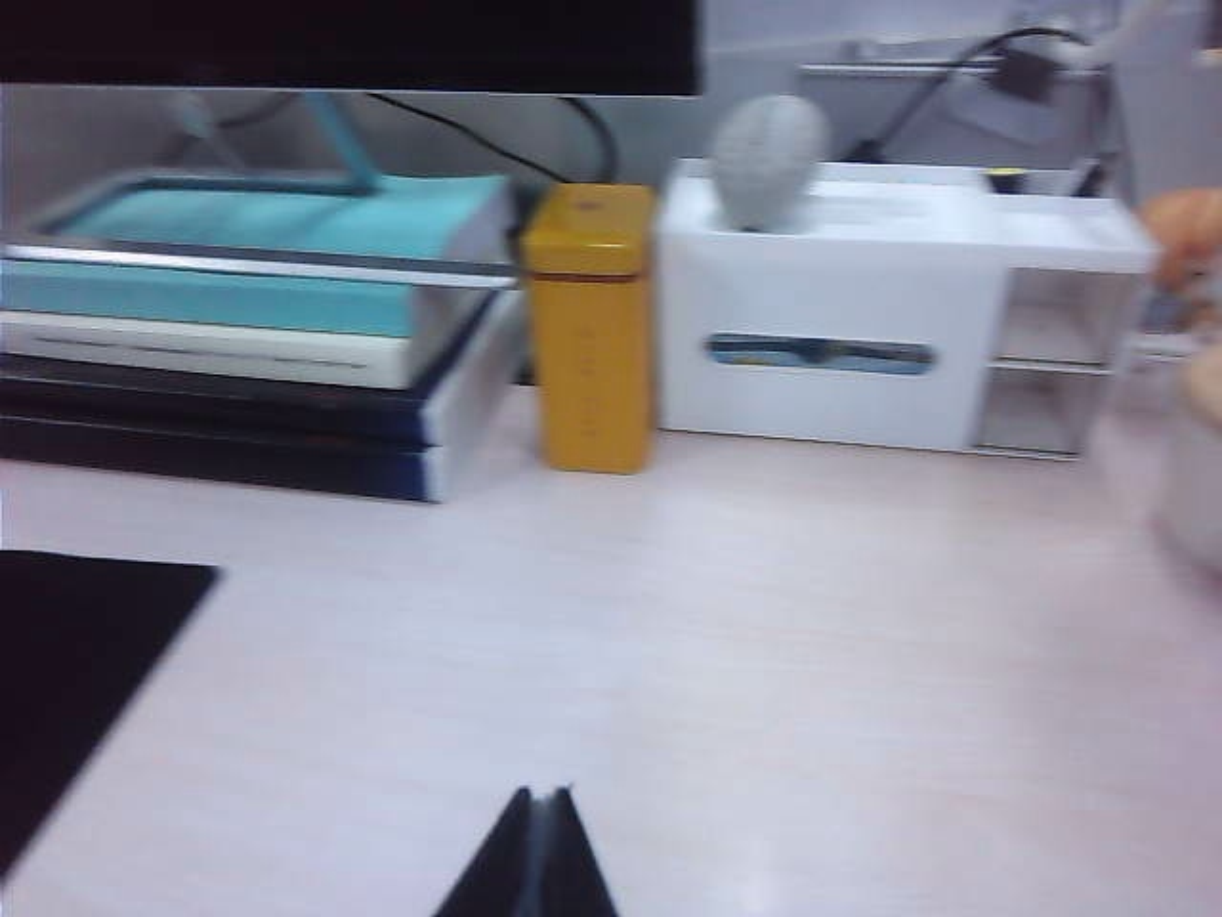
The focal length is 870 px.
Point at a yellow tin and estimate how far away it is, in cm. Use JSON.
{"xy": [587, 325], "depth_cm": 42.9}
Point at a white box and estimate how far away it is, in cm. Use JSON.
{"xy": [898, 316], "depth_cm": 44.3}
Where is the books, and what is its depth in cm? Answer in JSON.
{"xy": [228, 325], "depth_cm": 47.7}
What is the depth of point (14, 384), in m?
0.485
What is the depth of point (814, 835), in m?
0.300
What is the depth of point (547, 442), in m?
0.473
